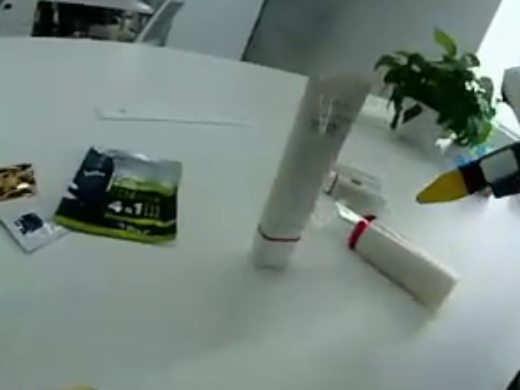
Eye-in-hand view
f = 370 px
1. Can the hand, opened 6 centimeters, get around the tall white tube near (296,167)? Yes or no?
yes
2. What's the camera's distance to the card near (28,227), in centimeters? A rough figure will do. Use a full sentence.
The distance between the lens and the card near (28,227) is 25 centimeters.
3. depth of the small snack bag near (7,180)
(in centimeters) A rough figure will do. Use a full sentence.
The small snack bag near (7,180) sits 27 centimeters from the camera.
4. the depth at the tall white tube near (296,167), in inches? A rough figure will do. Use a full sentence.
From the lens, the tall white tube near (296,167) is about 12 inches away.
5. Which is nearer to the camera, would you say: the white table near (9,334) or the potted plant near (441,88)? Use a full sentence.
Of the white table near (9,334) and the potted plant near (441,88), the lower depth value goes to the white table.
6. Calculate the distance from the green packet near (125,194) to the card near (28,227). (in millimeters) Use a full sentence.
Measured point to point, the green packet near (125,194) and the card near (28,227) are 110 millimeters apart.
